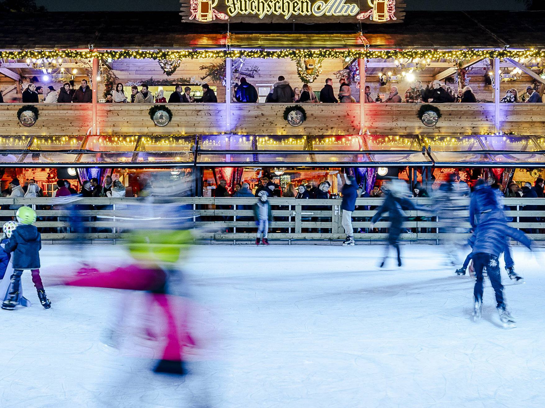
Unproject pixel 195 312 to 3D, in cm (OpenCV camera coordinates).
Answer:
(-83, 117, 611)

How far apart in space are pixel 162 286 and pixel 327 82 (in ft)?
45.5

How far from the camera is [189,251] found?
4.44 metres

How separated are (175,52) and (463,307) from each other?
12854mm

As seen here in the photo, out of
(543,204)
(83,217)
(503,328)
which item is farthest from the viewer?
(543,204)

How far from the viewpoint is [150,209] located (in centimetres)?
441

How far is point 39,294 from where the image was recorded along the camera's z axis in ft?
20.9

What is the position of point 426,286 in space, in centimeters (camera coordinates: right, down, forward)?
(211, 114, 779)

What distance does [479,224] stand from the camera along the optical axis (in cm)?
568

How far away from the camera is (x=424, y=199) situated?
13.9 metres

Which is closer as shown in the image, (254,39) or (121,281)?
(121,281)

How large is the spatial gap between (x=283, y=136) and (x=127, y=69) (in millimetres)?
6131

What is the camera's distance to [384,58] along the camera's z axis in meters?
16.8

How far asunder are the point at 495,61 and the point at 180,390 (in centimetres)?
1613

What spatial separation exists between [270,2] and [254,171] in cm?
560

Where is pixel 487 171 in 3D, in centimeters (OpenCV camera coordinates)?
(629, -96, 1659)

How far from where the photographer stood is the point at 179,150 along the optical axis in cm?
1648

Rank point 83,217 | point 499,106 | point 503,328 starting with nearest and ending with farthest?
point 503,328 < point 83,217 < point 499,106

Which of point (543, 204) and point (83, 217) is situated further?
point (543, 204)

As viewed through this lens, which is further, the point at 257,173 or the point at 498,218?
the point at 257,173

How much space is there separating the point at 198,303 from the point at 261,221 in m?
6.90

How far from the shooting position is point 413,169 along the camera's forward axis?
15.9 metres

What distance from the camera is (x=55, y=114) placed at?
56.1 ft
